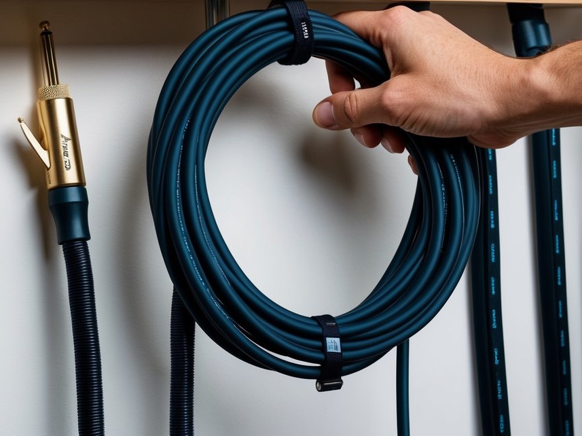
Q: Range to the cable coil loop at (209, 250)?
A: I'd say 81.7 cm.
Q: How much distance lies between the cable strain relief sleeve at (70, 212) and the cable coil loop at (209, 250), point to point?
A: They're about 10.8 cm apart.
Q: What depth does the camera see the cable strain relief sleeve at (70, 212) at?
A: Maybe 84.0 cm.
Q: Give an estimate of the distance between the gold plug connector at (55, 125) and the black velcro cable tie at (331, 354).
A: Roughly 25.6 cm.
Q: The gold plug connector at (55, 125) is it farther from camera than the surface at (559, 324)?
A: no
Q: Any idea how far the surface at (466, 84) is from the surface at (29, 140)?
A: My estimate is 31.6 cm.
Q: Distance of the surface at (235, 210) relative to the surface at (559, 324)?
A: They're about 31.8 cm apart.
